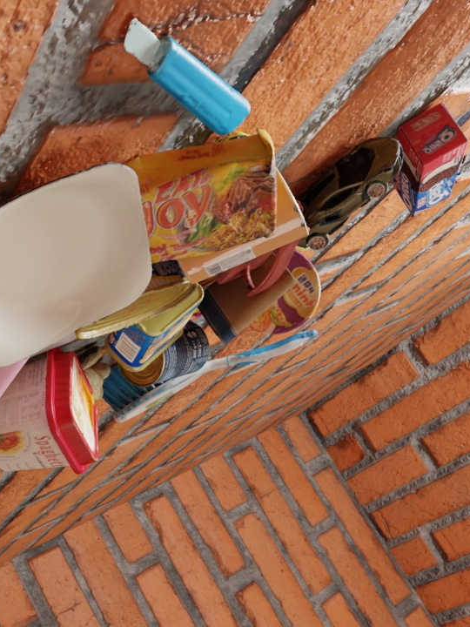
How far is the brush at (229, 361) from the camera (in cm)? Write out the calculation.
Edges: (115, 415), (316, 330)
Real size across the line of sight: about 30.9 cm
Size in the image = sqrt((316 - 115)^2 + (415 - 330)^2) = 218 px
Focal length: about 800 px
Distance from the camera = focal length * real size / size in the image = 800 * 30.9 / 218 = 113.4 cm
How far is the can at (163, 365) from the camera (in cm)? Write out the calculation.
Edges: (128, 382), (205, 333)
Real size across the line of sight: about 11.9 cm
Size in the image = sqrt((205 - 128)^2 + (382 - 333)^2) = 91 px
Distance from the camera = focal length * real size / size in the image = 800 * 11.9 / 91 = 104.6 cm
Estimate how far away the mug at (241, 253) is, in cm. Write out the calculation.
Edges: (187, 280), (289, 189)
Real size across the line of sight: about 13.2 cm
Size in the image = sqrt((289 - 187)^2 + (280 - 189)^2) = 137 px
Distance from the camera = focal length * real size / size in the image = 800 * 13.2 / 137 = 77.1 cm
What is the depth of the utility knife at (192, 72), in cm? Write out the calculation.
Edges: (128, 28), (240, 124)
Real size across the line of sight: about 10.0 cm
Size in the image = sqrt((240 - 128)^2 + (124 - 28)^2) = 148 px
Distance from the camera = focal length * real size / size in the image = 800 * 10.0 / 148 = 54.1 cm
